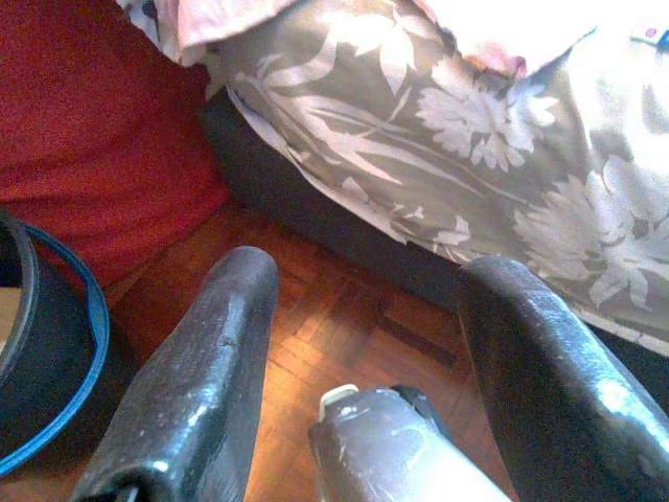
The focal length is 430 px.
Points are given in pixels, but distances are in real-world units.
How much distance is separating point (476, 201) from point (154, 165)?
45.4 cm

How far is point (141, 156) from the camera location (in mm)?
578

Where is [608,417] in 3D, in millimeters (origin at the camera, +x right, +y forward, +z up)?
(35, 55, -22)

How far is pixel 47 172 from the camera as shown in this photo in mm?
495

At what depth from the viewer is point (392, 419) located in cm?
21.7

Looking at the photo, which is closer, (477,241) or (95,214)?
(477,241)

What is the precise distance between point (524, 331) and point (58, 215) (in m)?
0.610

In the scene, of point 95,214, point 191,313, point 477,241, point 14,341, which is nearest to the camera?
point 191,313

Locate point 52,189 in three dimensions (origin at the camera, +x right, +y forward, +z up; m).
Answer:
(-0.354, 0.507, 0.077)

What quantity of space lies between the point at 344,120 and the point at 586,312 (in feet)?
0.980

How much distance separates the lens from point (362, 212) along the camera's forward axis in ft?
1.583

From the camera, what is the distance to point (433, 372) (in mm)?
603

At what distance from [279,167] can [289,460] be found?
38.6cm

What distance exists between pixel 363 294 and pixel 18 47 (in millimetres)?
514

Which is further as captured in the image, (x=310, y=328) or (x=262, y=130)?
(x=310, y=328)

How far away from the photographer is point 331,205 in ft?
1.708

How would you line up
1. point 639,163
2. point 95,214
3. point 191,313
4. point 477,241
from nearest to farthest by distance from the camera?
point 191,313 → point 639,163 → point 477,241 → point 95,214

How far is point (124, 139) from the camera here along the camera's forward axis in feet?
1.792

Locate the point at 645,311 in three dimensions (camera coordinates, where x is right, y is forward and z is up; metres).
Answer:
(0.268, 0.366, -0.052)

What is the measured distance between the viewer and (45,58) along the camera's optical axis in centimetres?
43.4

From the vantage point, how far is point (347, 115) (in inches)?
15.31

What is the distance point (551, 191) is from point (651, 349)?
208mm

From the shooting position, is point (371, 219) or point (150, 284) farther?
point (150, 284)
